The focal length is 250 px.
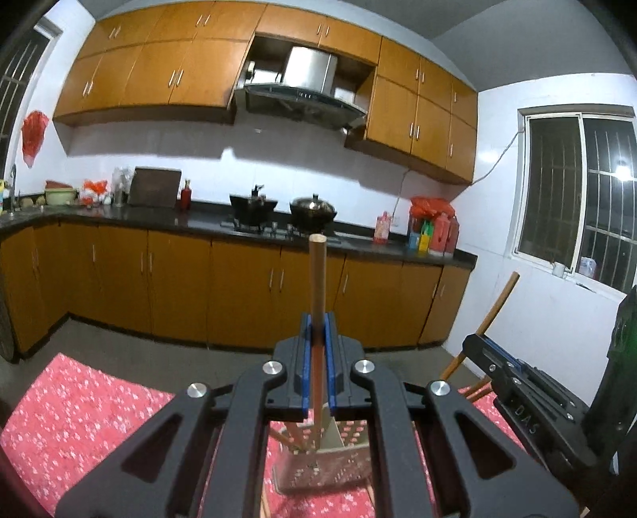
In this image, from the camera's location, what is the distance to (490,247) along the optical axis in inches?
63.07

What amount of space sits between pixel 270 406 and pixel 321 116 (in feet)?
5.942

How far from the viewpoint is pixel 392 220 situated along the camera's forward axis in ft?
6.847

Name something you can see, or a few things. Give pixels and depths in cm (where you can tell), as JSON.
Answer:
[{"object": "red flowered cloth", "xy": [80, 418]}, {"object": "perforated metal utensil holder", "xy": [323, 462], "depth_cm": 19.1}, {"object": "kitchen counter", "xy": [199, 223], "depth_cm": 128.0}, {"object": "wooden chopstick", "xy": [317, 279], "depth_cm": 9.7}, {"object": "window", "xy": [577, 191]}]

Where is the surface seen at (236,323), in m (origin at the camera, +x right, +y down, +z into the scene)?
(-0.481, 0.374, 1.358)

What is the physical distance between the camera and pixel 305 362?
0.278 ft

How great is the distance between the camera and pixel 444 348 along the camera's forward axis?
1908 millimetres

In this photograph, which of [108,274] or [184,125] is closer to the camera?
[108,274]

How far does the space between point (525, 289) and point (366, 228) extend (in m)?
1.393

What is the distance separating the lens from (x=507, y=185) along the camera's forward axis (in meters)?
1.436

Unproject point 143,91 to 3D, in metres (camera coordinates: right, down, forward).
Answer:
(-1.142, -1.107, 0.998)

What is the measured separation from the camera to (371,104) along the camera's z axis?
4.658 feet

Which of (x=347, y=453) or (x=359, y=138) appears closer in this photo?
(x=347, y=453)

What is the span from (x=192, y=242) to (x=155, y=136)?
1070 millimetres

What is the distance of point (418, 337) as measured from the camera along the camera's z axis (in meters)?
1.784

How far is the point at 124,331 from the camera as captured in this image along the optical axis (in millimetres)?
1205

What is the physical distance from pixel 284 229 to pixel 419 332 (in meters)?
1.295

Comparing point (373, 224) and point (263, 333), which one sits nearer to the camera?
point (263, 333)
